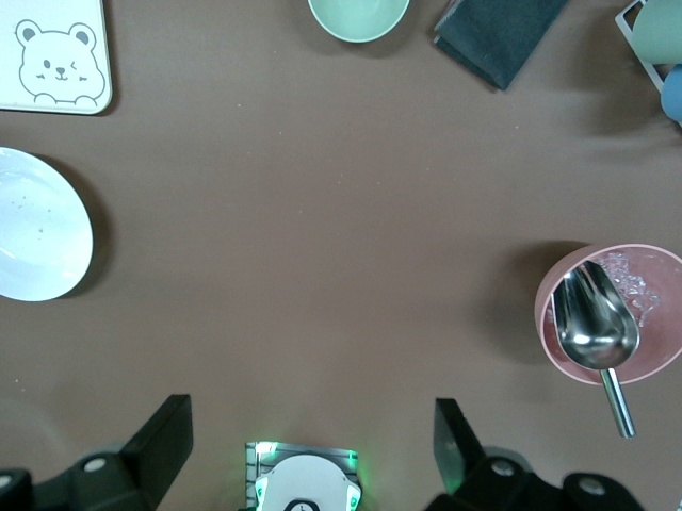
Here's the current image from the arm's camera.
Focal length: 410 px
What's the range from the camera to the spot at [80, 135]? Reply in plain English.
57.5 centimetres or so.

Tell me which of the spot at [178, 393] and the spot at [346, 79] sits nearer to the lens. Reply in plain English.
Going with the spot at [346, 79].

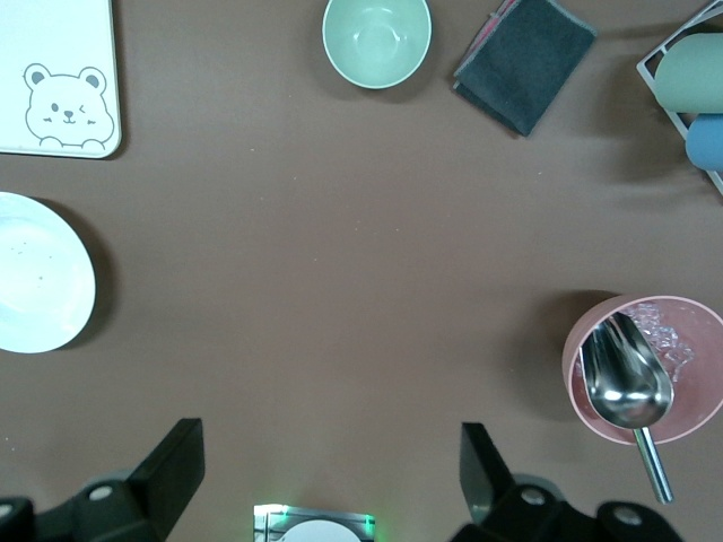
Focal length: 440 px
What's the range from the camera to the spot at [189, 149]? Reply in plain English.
57.1 centimetres or so.

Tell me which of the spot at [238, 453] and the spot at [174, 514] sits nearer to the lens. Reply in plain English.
Going with the spot at [174, 514].

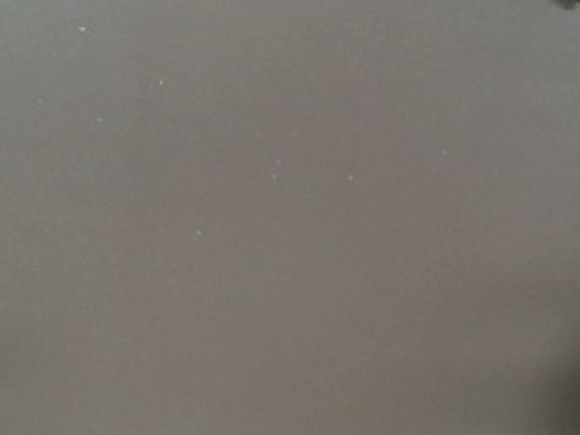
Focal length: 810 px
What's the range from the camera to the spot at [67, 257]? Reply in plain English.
60.6 centimetres or so.

